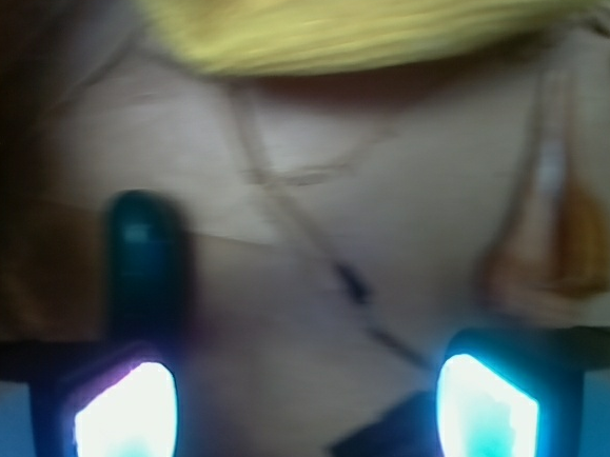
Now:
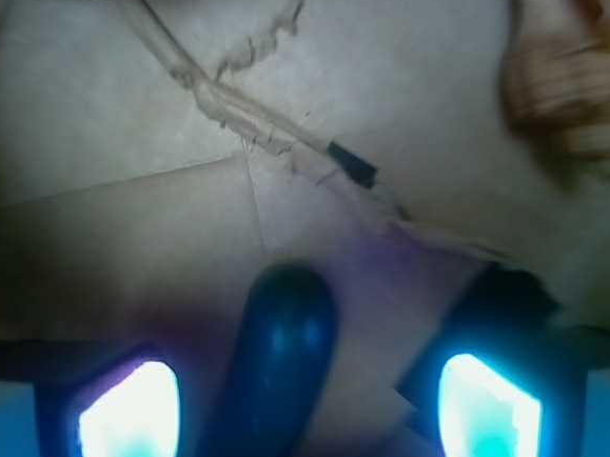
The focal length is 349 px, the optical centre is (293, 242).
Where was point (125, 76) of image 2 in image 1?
[209, 154]
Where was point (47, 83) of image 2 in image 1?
[141, 130]
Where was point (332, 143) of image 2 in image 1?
[346, 264]
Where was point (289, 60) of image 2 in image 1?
[339, 193]
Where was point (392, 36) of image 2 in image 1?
[420, 205]
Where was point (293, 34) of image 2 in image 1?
[352, 176]
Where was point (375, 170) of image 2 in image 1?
[374, 292]
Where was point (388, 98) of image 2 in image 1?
[400, 247]
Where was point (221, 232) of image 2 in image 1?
[239, 296]
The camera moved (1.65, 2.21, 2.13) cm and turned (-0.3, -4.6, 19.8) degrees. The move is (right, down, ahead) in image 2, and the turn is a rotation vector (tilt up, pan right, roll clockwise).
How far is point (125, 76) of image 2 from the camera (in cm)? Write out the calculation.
Match in image 1: (209, 154)
Lens distortion: too large to triangulate
Depth by eye ≈ 8.1 cm
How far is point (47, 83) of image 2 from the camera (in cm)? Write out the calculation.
Match in image 1: (141, 130)
Lens distortion: too large to triangulate
Depth by eye ≈ 8.2 cm
